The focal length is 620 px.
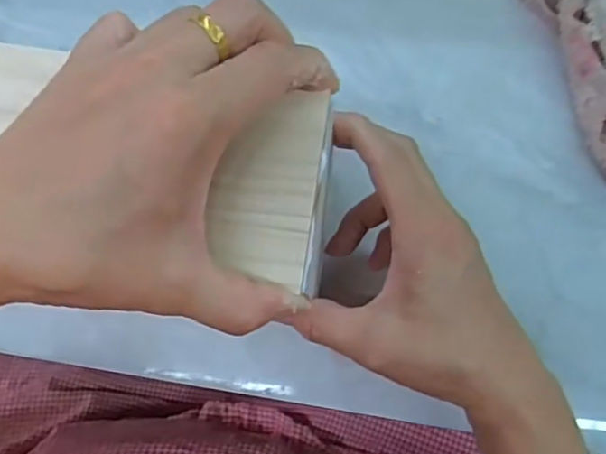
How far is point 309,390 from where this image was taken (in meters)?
0.37

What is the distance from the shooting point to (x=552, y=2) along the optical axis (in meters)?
0.39

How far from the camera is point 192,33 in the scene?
223 mm

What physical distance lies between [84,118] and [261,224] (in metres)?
0.08

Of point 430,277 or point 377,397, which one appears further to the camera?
point 377,397

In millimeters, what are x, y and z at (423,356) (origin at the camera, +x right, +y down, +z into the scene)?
(55, 59, 280)

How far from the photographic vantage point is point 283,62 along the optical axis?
0.23 m

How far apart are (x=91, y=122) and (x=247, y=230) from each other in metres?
0.07

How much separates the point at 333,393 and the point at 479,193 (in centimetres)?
15.3

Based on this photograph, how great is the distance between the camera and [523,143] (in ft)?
1.26

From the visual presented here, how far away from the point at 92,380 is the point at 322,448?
0.20 meters

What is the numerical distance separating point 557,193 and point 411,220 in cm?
14.9

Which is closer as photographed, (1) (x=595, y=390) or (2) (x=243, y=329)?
(2) (x=243, y=329)

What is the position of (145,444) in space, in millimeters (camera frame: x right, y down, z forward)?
(-104, 145, 418)

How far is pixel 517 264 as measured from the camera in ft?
1.25

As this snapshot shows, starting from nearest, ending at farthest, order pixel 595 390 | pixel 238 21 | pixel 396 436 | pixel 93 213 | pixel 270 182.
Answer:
1. pixel 93 213
2. pixel 238 21
3. pixel 270 182
4. pixel 595 390
5. pixel 396 436

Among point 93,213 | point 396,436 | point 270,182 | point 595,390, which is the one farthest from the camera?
point 396,436

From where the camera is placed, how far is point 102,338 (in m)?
0.38

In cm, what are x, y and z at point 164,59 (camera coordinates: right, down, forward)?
(-4.8, -5.9, 22.0)

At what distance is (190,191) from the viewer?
21.9 centimetres

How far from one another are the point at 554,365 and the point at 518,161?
0.13m

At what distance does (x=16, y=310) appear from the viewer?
1.213ft

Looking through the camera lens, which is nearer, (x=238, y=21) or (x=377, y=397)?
(x=238, y=21)
